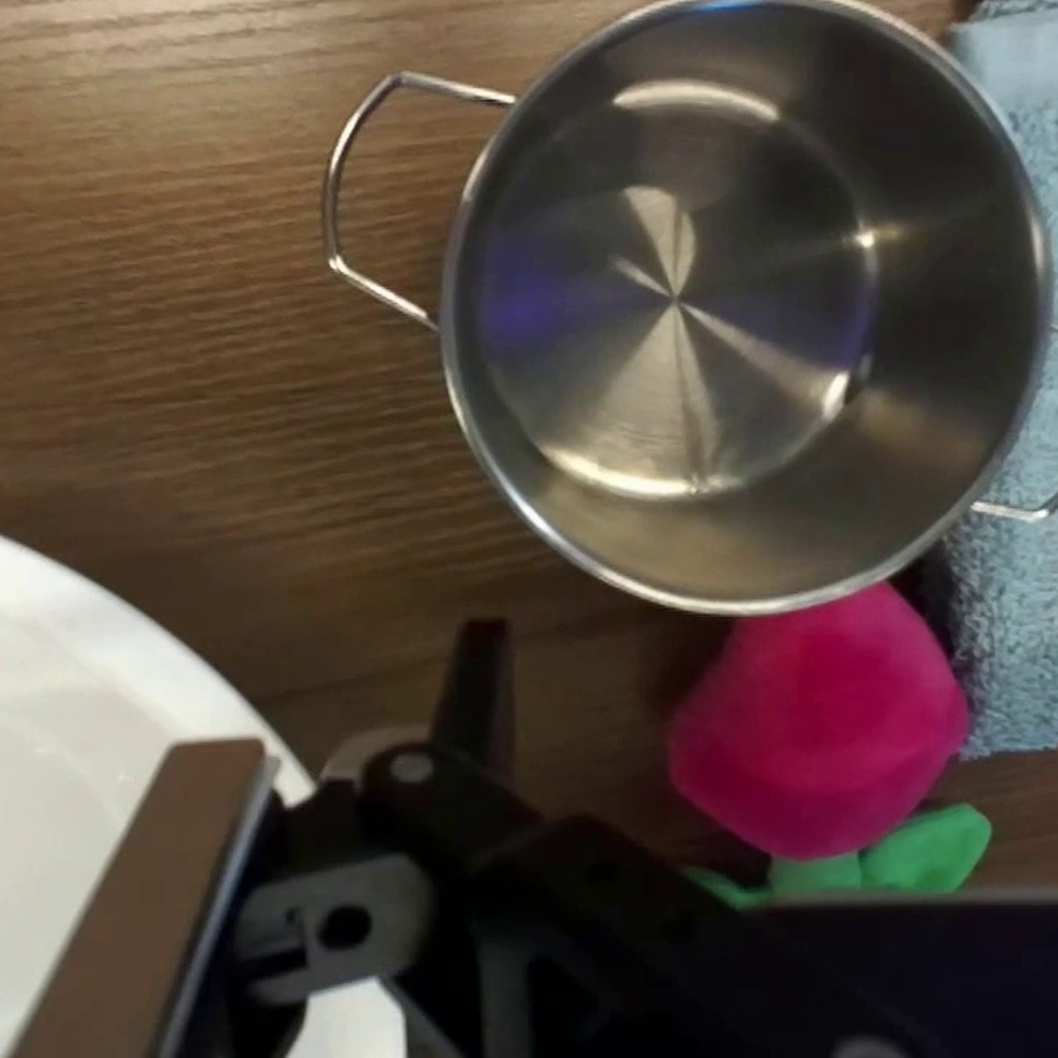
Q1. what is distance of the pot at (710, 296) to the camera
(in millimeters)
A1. 228

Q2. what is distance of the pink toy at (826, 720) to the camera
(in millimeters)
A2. 215

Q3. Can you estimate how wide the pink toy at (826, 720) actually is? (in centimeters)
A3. 5.5

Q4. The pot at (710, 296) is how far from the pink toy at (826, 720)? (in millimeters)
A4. 91

